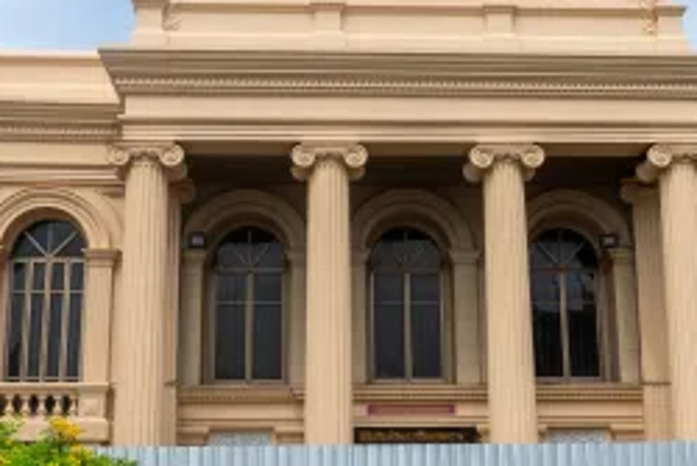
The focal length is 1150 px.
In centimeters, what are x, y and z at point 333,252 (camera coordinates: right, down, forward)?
(-25, 34, 2004)

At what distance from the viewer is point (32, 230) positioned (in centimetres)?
2291

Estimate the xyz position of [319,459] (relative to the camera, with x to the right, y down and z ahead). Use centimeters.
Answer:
(-35, 276, 1403)

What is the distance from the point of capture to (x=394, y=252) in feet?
76.7

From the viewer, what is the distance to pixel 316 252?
20041mm

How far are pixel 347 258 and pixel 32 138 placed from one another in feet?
23.0

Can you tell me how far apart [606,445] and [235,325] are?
33.1 feet

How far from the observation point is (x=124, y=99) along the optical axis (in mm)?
21077

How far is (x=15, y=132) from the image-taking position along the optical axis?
74.9ft

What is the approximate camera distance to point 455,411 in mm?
21441

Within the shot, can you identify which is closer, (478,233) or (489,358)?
(489,358)

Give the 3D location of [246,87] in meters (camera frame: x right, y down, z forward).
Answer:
(-1.80, -2.59, 20.97)

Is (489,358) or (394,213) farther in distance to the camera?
(394,213)

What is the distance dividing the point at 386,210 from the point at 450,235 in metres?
1.38

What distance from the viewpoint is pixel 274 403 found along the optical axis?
21.7 metres

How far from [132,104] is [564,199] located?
8598mm

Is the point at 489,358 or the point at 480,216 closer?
the point at 489,358

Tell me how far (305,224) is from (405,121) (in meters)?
3.42

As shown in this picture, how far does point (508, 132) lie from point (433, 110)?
142 cm

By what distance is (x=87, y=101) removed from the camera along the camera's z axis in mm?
22756

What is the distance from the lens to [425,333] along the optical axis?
74.5 ft
